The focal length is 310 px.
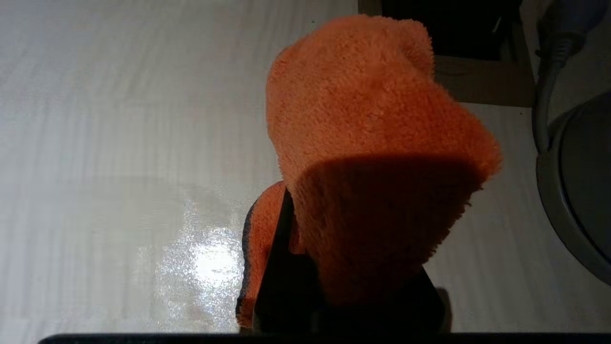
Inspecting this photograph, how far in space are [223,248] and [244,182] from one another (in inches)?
1.62

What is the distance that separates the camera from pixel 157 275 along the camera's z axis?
17.2cm

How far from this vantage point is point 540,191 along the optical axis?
20.6 centimetres

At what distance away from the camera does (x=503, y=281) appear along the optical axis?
194mm

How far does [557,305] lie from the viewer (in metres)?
0.192

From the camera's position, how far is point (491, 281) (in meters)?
0.193

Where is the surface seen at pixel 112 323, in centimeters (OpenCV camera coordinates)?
(-10.4, 8.0, 16.3)

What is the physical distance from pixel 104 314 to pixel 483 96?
0.281 meters

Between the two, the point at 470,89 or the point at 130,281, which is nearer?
the point at 130,281

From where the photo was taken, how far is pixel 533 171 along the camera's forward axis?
0.211 meters

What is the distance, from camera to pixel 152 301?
168 millimetres

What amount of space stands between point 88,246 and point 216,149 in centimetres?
9.0

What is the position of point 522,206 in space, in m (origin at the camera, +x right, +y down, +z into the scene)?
(0.146, 0.022, 0.206)

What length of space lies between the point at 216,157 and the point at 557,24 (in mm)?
261

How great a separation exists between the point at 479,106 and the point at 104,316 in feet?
0.885

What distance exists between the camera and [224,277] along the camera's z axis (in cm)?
17.5

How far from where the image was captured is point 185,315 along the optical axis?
16.8cm

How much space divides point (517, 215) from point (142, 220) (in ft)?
0.783

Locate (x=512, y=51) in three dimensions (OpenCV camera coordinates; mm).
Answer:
(157, -93, 232)

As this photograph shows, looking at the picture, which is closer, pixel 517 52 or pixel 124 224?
pixel 124 224

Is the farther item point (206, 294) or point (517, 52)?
point (517, 52)
